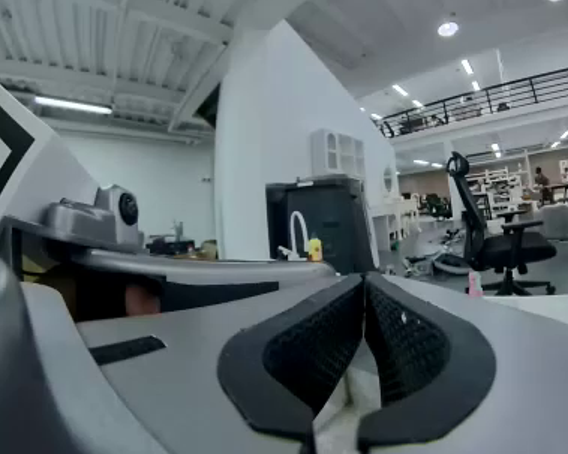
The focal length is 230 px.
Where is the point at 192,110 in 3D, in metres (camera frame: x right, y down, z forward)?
(-1.430, -1.598, 3.112)

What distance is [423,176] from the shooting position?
6146 millimetres

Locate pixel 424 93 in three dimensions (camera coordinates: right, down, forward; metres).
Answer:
(4.322, -4.185, 5.344)

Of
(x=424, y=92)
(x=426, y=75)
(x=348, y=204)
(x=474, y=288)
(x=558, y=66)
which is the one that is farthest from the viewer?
(x=424, y=92)

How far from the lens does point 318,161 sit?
9.279 ft

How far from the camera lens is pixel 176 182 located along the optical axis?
4341 millimetres

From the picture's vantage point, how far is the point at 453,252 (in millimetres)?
2493

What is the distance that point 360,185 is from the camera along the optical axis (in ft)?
5.25

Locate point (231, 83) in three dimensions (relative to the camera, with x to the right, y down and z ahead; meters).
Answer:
(-0.463, -1.044, 1.549)

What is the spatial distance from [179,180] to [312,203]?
3623mm

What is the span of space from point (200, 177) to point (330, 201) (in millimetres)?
3720

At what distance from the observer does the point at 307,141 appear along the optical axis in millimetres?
2789

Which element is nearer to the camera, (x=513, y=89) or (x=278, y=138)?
(x=278, y=138)

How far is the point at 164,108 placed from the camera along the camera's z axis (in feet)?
11.54

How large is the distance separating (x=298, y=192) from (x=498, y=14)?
673.6 cm

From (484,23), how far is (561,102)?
2.88 metres

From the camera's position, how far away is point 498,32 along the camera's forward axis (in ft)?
7.91

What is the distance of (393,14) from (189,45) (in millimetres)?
4947

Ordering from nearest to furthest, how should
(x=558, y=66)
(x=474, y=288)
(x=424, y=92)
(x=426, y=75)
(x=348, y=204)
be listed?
1. (x=474, y=288)
2. (x=348, y=204)
3. (x=558, y=66)
4. (x=426, y=75)
5. (x=424, y=92)

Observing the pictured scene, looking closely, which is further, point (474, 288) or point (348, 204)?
point (348, 204)

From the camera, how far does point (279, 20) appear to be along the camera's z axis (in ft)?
4.38

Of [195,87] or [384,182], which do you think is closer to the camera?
[195,87]

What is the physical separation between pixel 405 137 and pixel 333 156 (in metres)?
3.93
